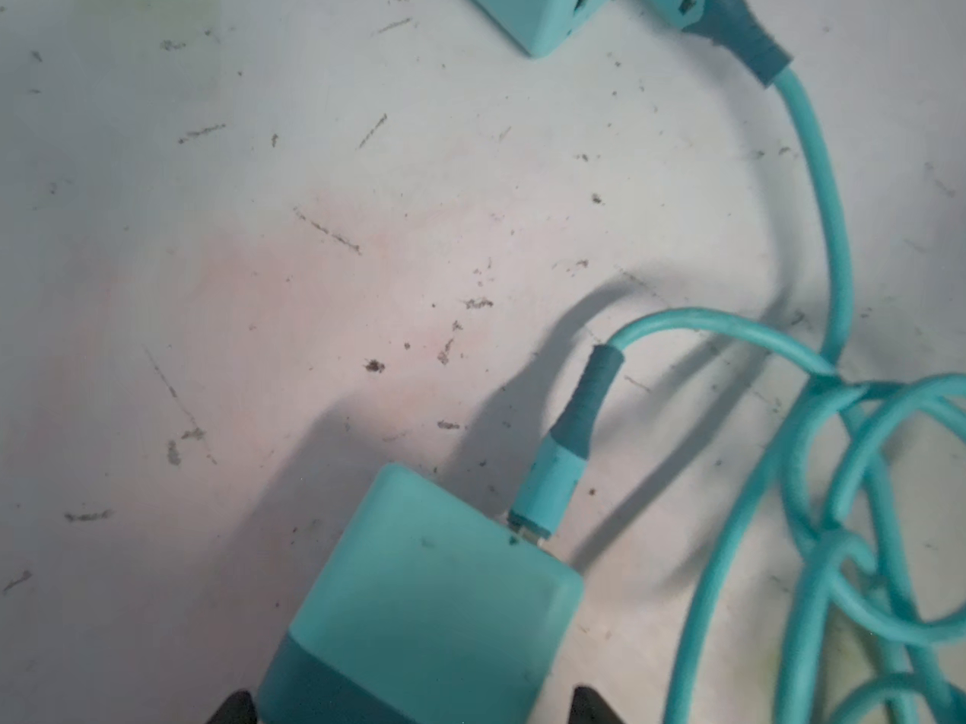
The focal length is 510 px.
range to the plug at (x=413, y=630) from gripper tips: 20 millimetres
